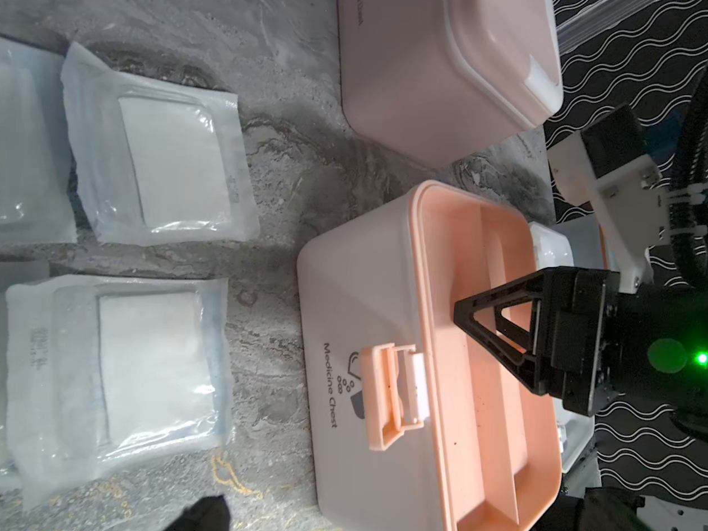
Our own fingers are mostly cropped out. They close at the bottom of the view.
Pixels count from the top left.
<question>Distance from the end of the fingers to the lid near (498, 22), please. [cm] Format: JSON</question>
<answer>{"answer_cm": 30.0}</answer>
